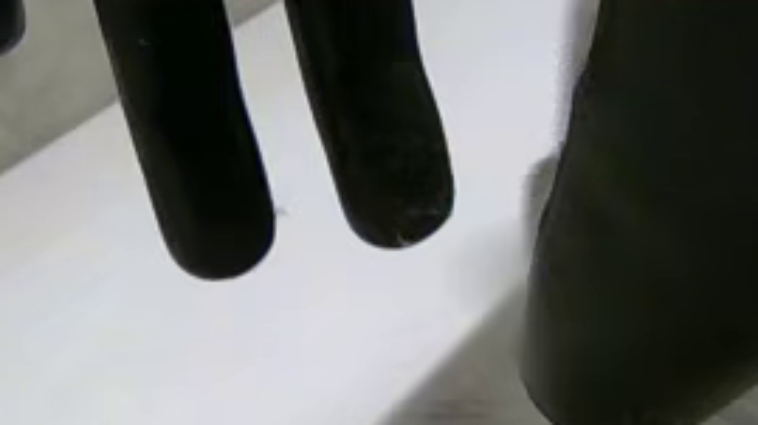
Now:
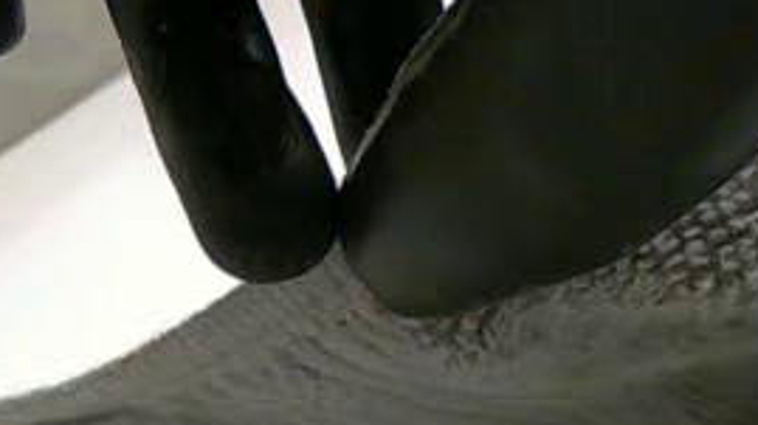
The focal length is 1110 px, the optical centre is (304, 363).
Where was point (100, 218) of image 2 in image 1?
out of view
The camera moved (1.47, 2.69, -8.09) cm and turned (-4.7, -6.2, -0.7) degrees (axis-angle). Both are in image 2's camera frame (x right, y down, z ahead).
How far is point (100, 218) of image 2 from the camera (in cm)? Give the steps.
In image 1: out of view, so can't triangulate
Estimated depth ≈ 56.5 cm
